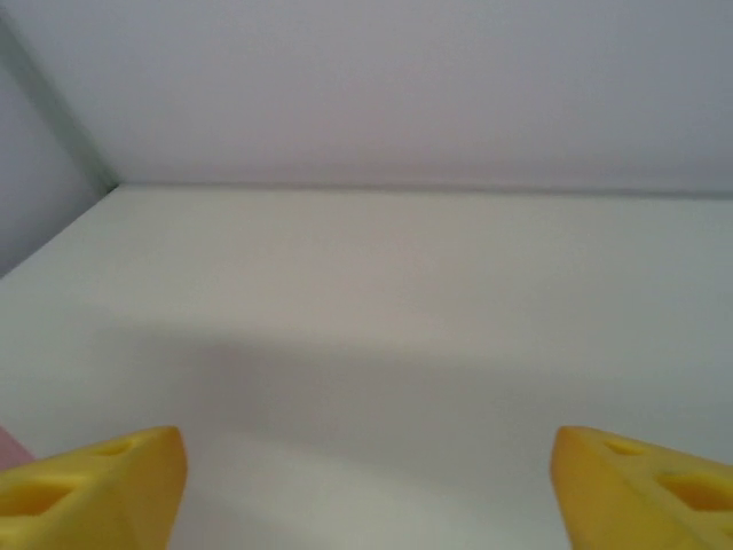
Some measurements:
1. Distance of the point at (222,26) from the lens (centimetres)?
Around 57.2 centimetres
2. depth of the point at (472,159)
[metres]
Around 0.584 metres
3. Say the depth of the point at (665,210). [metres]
Around 0.437 metres
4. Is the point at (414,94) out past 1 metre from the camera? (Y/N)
N
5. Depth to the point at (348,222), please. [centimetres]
Around 55.9 centimetres
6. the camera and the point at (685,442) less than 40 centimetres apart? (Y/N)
Y
